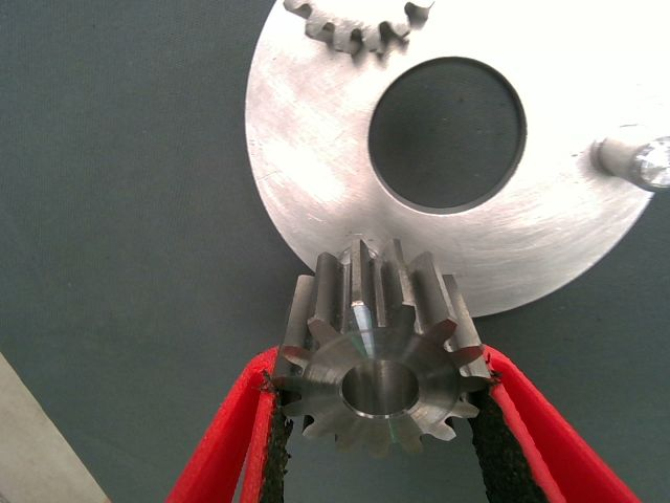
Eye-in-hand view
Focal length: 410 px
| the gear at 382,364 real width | 4.1 cm |
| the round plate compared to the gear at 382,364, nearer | The gear |
